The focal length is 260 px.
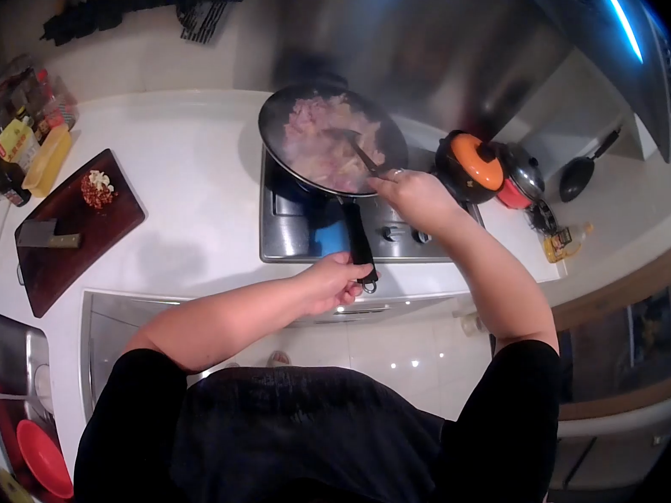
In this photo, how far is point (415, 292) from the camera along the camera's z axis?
60.4 cm

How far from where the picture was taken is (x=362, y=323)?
4.627 feet

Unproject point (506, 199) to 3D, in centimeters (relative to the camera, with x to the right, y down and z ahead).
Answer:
(71.6, -20.9, 90.7)

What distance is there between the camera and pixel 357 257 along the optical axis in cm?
38.5

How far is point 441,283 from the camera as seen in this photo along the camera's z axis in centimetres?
67.4

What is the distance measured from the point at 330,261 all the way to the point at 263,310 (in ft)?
0.342

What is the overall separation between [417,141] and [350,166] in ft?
1.190

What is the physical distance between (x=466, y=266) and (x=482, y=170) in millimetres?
460

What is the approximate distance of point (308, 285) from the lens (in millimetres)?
308

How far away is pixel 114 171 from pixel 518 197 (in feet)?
4.363

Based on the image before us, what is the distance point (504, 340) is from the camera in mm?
291

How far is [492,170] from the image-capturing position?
608 millimetres

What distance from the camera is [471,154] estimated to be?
595 millimetres

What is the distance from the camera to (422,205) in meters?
0.296

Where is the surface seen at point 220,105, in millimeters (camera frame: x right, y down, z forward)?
(-314, -406, 593)

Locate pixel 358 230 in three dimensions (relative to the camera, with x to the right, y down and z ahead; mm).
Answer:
(37, -33, 411)
